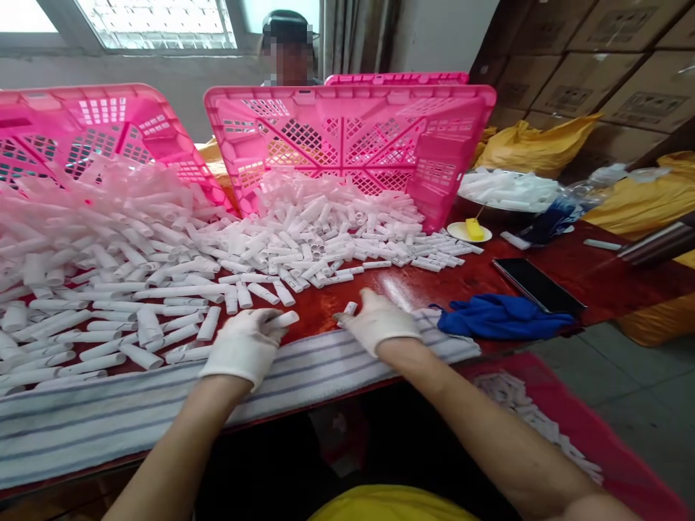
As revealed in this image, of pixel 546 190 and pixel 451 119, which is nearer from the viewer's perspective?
pixel 451 119

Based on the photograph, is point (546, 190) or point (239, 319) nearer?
point (239, 319)

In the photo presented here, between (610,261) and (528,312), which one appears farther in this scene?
(610,261)

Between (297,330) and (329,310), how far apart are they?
2.77 inches

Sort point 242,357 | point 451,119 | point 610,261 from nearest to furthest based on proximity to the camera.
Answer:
point 242,357 < point 451,119 < point 610,261

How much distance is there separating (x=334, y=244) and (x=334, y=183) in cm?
26.4

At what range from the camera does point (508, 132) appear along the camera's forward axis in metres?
1.357

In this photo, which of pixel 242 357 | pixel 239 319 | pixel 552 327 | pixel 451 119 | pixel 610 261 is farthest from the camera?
pixel 610 261

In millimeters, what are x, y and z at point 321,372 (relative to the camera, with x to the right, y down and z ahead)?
(-37, 209, 316)

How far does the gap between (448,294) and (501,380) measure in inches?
32.72

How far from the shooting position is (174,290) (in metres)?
0.382

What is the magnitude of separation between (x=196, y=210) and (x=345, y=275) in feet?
1.341

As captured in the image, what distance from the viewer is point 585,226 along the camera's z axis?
69.0cm

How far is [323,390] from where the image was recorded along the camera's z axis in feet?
0.972

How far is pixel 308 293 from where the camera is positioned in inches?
17.14

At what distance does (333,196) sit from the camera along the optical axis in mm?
580

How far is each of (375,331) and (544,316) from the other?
325 mm

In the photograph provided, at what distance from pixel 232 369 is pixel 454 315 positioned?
337 mm

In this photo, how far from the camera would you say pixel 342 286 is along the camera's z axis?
45.1cm

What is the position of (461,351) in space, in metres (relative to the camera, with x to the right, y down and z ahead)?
(0.161, 0.173, 0.338)

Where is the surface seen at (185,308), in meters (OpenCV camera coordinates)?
(-0.283, 0.110, 0.374)

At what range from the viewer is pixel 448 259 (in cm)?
52.0

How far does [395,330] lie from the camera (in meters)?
0.294
